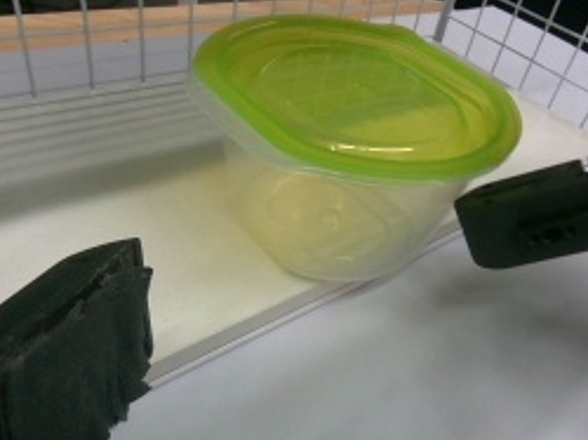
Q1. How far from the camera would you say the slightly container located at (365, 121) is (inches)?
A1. about 6.9 inches

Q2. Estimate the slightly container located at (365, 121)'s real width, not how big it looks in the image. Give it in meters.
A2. about 0.100 meters

